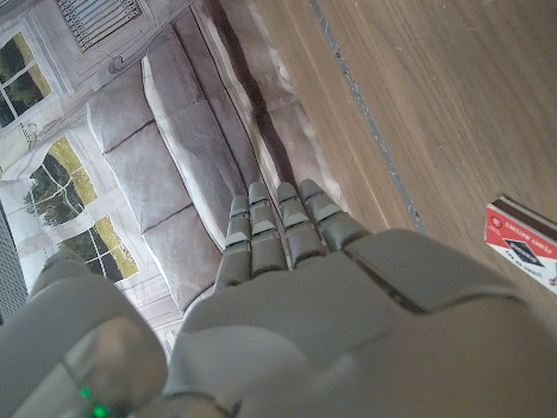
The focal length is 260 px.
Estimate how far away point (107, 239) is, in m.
0.65
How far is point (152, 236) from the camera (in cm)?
60.2
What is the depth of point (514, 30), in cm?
13.2
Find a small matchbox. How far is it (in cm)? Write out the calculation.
Pixel: (539, 248)
Edges: (526, 273), (553, 222)
Apparent span = sqrt((553 - 526)^2 + (273 - 222)^2) = 58 px
Physical span: about 3.4 cm
Depth = focal length * physical span / apparent span = 260 * 3.4 / 58 = 15.2 cm
